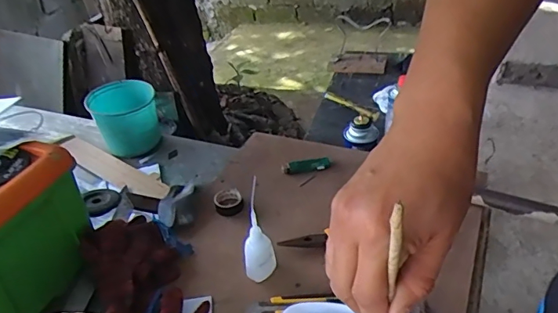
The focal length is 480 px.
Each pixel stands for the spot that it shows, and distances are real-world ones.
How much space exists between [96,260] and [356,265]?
46.1 cm

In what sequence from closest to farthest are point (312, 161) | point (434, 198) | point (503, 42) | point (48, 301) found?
point (434, 198) → point (503, 42) → point (48, 301) → point (312, 161)

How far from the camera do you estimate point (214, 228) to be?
725 mm

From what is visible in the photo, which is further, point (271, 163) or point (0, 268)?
point (271, 163)

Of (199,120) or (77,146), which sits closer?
(77,146)

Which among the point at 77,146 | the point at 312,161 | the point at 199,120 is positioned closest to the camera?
the point at 312,161

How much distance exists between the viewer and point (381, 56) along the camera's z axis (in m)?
1.514

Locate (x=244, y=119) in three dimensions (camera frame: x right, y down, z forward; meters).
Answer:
(-0.156, -0.166, 2.147)

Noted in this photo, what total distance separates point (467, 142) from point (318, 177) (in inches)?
19.83

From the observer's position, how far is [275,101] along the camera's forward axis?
224.6 centimetres

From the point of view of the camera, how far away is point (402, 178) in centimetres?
29.3

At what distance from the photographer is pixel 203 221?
733 mm

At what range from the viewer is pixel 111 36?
1.640 metres

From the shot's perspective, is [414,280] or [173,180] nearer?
[414,280]

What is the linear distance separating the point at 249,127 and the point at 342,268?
1.818 m

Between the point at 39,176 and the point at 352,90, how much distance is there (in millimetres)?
990

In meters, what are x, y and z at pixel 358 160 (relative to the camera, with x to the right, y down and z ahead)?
(0.137, 0.006, 0.829)

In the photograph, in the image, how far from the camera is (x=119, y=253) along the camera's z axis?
653 millimetres

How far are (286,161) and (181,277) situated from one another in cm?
27.3

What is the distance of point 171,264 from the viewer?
0.656m

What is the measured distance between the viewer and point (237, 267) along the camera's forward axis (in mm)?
655

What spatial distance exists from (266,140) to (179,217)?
0.231 meters

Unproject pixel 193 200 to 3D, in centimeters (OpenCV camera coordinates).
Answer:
(-13.4, 7.0, 75.8)
